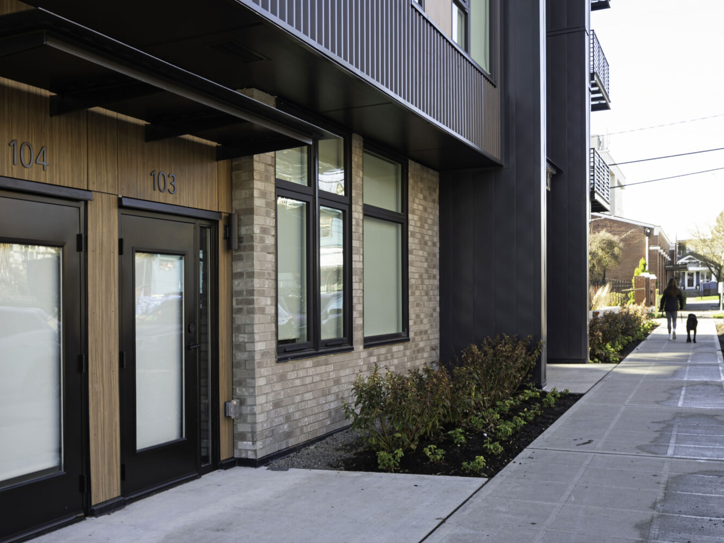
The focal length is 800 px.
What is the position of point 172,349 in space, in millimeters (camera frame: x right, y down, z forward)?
(-1682, 688, 7063)

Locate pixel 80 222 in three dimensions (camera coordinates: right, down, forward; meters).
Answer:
(-2.11, -0.37, 5.91)

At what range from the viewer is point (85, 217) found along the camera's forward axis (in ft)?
19.5

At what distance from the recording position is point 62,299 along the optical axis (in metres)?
5.70

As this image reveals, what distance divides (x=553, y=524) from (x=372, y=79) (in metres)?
4.33

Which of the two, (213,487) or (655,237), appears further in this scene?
(655,237)

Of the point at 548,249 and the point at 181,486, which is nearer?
the point at 181,486

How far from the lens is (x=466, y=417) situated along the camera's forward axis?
30.9 feet

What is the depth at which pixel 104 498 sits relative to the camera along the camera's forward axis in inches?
241

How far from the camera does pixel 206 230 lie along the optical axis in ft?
24.9

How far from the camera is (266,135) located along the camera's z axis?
721cm

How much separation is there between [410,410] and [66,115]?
4495 millimetres

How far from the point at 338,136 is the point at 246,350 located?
236 centimetres

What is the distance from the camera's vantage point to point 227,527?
576 cm

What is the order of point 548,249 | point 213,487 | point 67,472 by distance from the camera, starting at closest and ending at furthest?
point 67,472 → point 213,487 → point 548,249

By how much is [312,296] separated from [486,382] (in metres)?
3.30

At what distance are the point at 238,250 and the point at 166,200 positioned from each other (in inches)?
44.3

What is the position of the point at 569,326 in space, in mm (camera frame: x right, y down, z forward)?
(4376, 1164, 17157)

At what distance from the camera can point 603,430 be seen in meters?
9.38

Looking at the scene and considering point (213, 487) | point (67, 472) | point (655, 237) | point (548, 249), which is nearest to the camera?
point (67, 472)

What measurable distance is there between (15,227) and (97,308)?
0.99 metres

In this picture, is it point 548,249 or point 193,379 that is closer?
point 193,379

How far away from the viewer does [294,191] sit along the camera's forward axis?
8551mm
